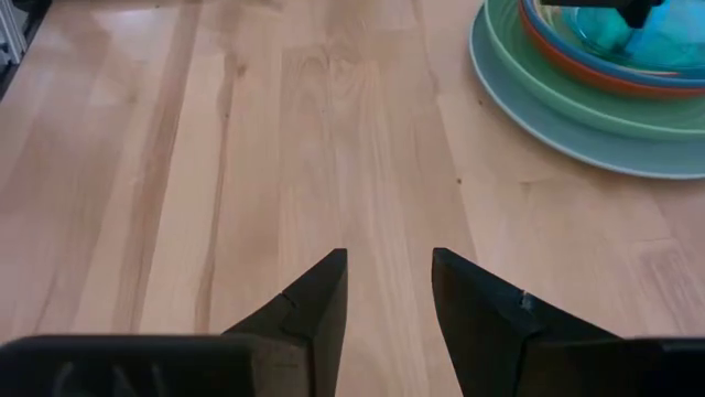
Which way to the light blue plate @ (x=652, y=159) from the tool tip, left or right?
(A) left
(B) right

(B) right

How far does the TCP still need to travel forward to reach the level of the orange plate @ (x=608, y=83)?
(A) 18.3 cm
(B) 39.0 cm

(A) 18.3 cm

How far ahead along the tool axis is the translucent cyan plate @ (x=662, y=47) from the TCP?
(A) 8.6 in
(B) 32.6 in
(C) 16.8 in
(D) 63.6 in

(A) 8.6 in

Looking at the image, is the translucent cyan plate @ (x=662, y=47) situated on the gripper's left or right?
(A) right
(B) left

(A) right

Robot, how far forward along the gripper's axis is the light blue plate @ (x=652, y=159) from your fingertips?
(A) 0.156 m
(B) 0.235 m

(A) 0.156 m

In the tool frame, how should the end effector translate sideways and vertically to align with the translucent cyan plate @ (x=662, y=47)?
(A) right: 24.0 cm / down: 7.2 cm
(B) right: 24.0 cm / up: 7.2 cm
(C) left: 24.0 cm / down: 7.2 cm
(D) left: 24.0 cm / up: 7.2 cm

(B) right: 24.0 cm / up: 7.2 cm

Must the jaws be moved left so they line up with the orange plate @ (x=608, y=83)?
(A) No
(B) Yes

(A) No

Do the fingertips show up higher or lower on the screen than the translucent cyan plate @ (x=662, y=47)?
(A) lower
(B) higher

(A) lower

